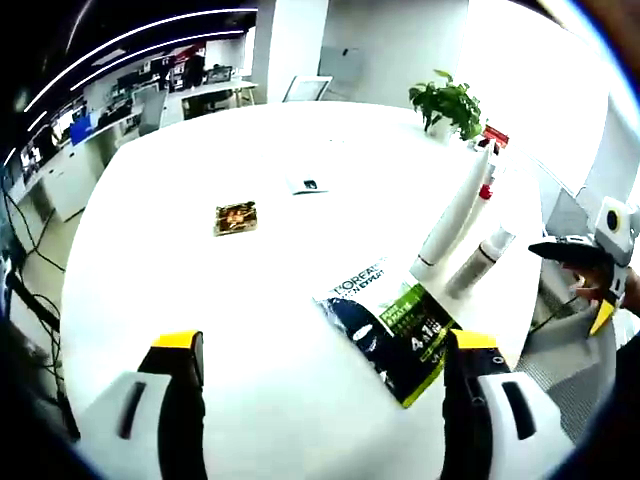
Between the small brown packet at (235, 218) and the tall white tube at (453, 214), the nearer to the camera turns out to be the tall white tube.
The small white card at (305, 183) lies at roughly 0.365 m from the camera.
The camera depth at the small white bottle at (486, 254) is 0.177 m.
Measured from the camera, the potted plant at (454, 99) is 0.622 m away.
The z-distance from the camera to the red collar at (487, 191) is 0.185 m.
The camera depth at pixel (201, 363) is 0.076 m.
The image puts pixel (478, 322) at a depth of 0.210 m.
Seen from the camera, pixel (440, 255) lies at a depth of 0.214 m.
